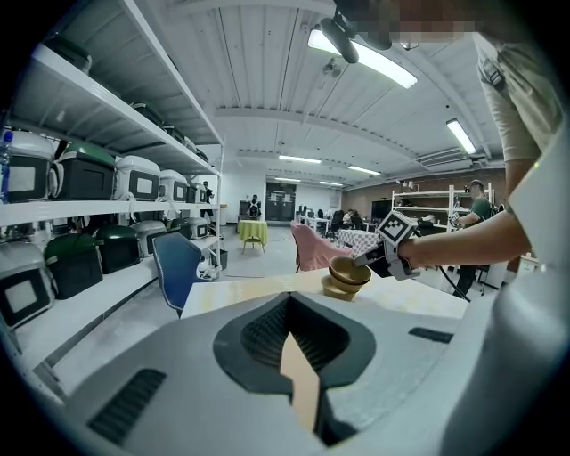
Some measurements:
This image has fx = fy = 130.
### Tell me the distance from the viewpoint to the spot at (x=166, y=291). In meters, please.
about 0.583 meters

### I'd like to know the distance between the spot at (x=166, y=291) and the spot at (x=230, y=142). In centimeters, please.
about 405.2 centimeters

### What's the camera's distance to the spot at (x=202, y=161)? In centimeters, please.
about 109.5 centimeters

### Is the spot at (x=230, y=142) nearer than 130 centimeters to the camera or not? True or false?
false

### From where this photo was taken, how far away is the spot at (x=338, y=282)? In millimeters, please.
about 321 millimeters

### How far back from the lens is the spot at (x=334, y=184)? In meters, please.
about 5.348 meters

